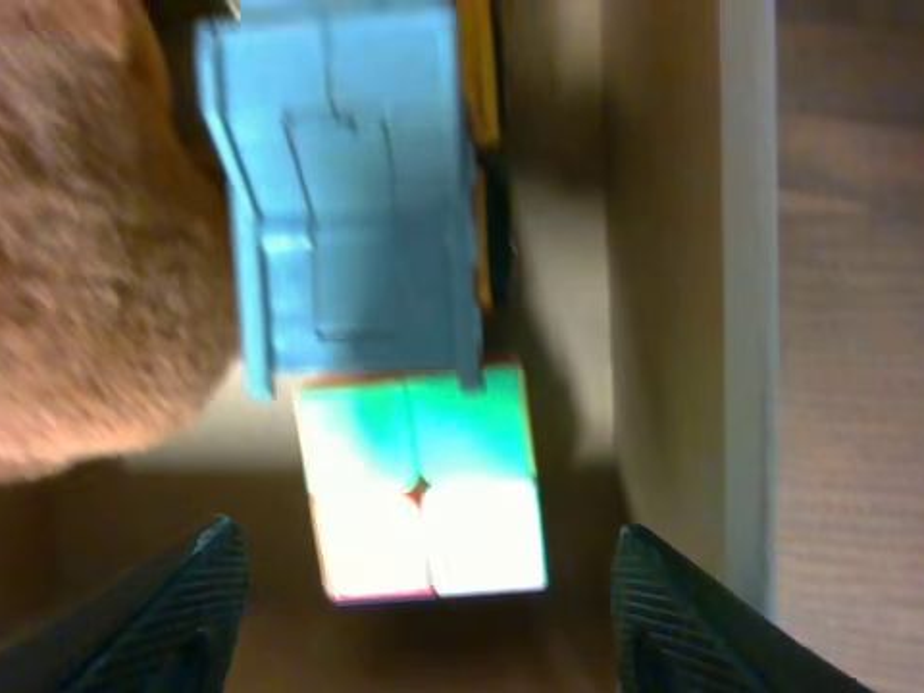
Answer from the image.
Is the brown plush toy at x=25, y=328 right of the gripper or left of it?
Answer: left
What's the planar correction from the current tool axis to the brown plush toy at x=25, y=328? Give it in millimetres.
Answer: 68 to the left and 29 up
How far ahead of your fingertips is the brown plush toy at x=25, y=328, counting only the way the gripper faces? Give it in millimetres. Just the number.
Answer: 26
